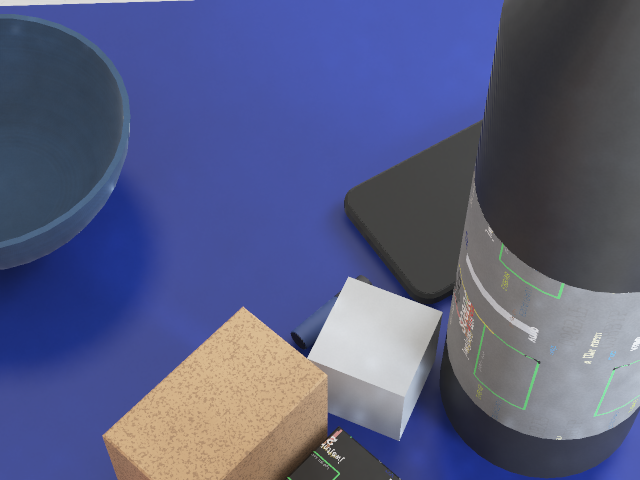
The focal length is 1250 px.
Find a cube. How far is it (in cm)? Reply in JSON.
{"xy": [376, 356], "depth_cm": 51.9}
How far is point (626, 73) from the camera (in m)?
0.334
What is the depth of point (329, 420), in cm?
55.1
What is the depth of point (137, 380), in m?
0.562
